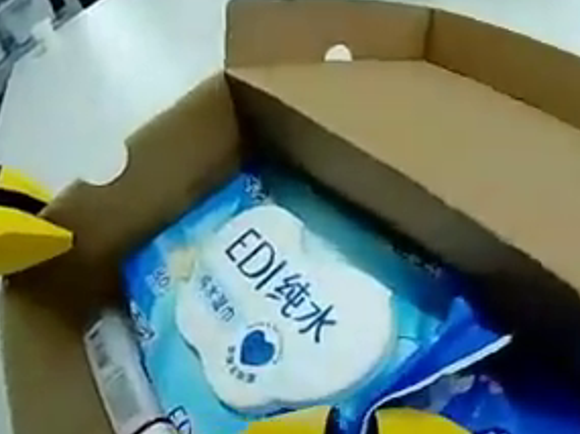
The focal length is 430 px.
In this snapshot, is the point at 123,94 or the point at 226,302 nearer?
the point at 226,302

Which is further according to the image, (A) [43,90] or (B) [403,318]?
(A) [43,90]

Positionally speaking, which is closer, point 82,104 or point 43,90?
point 82,104

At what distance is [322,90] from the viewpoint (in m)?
0.187

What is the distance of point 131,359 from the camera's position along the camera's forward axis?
190 mm

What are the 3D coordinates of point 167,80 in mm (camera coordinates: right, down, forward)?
(-143, -155, 462)

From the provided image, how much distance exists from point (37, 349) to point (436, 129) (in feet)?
0.636

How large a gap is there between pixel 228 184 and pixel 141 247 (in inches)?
2.37

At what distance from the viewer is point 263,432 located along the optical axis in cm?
9.2

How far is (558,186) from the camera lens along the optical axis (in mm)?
126

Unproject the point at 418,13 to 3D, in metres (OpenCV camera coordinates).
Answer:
(0.083, -0.139, 0.258)

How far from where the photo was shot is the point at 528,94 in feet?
0.716

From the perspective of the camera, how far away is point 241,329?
0.163m

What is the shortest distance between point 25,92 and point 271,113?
0.861 meters

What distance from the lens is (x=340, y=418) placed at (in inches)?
4.89

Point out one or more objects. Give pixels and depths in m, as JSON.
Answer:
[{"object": "small white bottle", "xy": [127, 400], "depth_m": 0.173}]

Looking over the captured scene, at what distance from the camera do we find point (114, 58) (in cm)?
62.3

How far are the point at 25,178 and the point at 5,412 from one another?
17.5 cm
